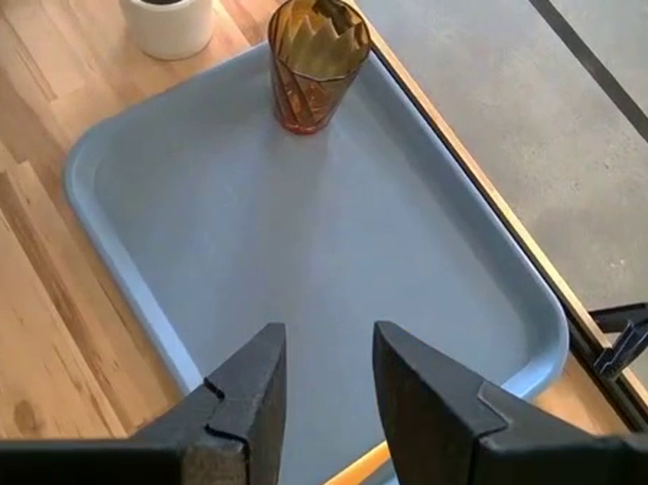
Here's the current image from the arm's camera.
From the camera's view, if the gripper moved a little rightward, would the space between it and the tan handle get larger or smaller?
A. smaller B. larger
A. smaller
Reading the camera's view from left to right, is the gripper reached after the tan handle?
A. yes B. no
B. no
